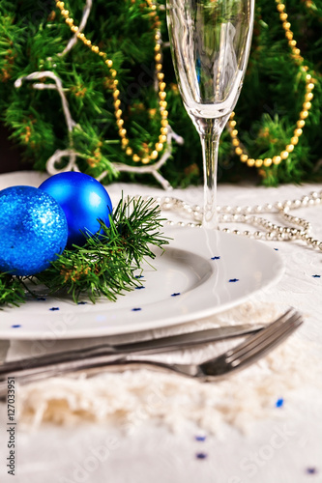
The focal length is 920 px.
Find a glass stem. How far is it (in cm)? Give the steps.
Location: (210, 168)
Endpoints: (210, 228), (211, 119)
Size in the image = √((211 - 210)² + (228 - 119)²) = 109 px
Real size ≈ 8.2 cm
Distance from the camera = focal length · real size / size in the image = 920 · 8.2 / 109 = 69.2 cm
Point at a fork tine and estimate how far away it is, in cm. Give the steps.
Location: (266, 343)
Endpoints: (231, 365), (302, 319)
Size in the image = √((302 - 231)² + (365 - 319)²) = 85 px
Real size ≈ 4.5 cm
Distance from the camera = focal length · real size / size in the image = 920 · 4.5 / 85 = 48.7 cm
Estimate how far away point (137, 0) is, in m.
0.927
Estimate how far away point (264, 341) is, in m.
0.487
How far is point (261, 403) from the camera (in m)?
0.455
